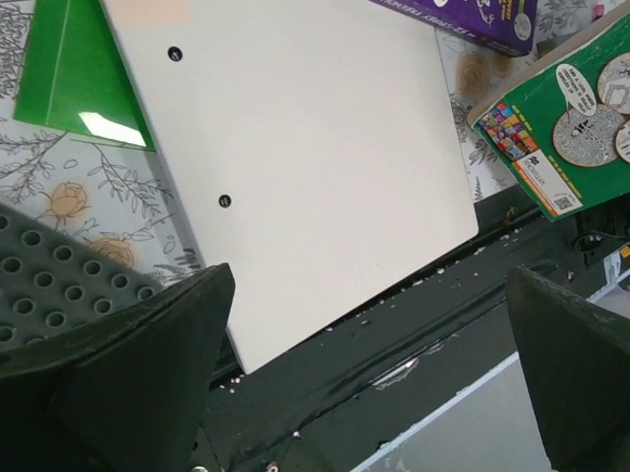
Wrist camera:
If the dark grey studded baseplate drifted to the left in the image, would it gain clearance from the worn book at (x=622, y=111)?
Yes.
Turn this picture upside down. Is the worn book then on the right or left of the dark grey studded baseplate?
Left.
